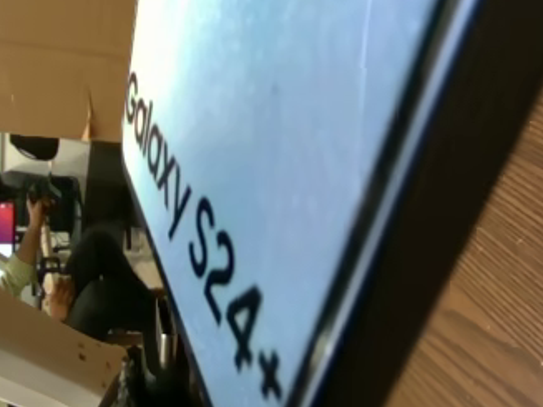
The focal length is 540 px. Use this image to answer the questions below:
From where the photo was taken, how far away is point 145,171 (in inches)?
2.87

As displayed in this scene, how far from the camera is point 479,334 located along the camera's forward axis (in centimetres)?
31.6

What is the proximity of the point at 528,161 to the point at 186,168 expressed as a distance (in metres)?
0.274

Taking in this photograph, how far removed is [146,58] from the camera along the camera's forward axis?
75mm

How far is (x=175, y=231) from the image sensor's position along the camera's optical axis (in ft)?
0.197

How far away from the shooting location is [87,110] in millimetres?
858

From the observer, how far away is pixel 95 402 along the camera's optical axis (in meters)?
0.355

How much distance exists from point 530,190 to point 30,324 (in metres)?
0.297

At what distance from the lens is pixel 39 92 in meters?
0.816

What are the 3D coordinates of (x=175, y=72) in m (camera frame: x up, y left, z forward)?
(0.016, 0.012, 0.063)

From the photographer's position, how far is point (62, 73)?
820mm

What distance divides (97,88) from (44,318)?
0.587m

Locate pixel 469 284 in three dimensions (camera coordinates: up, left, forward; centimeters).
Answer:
(-4.6, -10.9, 32.4)

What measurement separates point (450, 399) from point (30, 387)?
255 mm

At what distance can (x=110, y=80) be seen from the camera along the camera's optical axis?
33.64 inches

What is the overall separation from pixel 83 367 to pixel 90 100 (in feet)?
1.962

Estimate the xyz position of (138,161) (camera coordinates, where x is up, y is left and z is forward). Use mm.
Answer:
(6, 20, 77)
